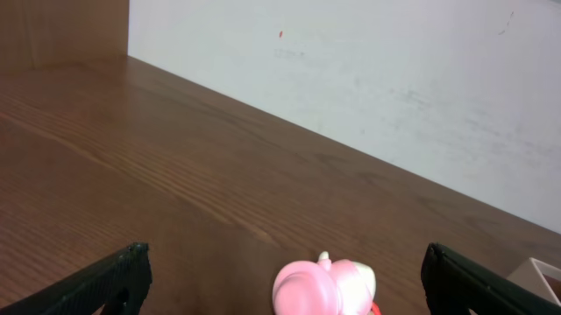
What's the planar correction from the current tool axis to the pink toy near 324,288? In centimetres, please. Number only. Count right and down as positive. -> [3.5, 12.4]
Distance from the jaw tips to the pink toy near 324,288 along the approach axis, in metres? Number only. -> 0.089
